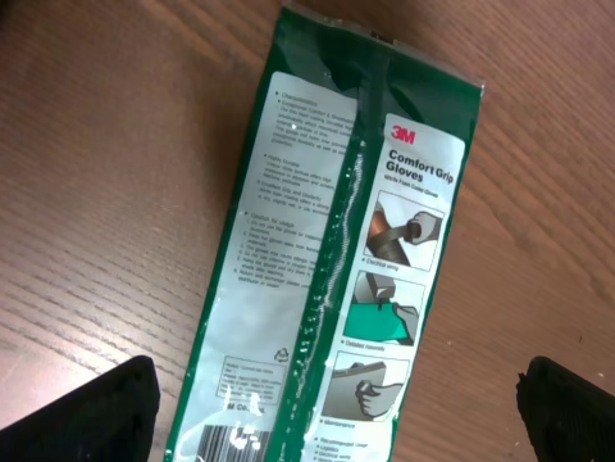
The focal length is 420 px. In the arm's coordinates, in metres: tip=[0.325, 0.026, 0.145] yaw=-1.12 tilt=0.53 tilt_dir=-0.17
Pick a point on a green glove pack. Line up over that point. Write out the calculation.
Green glove pack: at (363, 128)
Spot straight below the gripper: (253, 284)
Gap right in the image ≈ 0.061 m
Gap up in the image ≈ 0.088 m
Image right, in the arm's axes = (cos(yaw), sin(yaw)) = (cos(-1.12), sin(-1.12)) = (0.436, -0.900)
Image up, in the arm's axes = (-sin(yaw), cos(yaw)) = (0.900, 0.436)
Move = gap right × image right + gap up × image up = 0.061 × (0.436, -0.900) + 0.088 × (0.900, 0.436) = (0.106, -0.017) m
New position = tip + move = (0.325, 0.026) + (0.106, -0.017) = (0.431, 0.009) m
Length of the move = √(0.106² + (-0.017)²) = 0.107 m
Lined up already (within 0.02 m)? 0.107 ≥ 0.02, so no
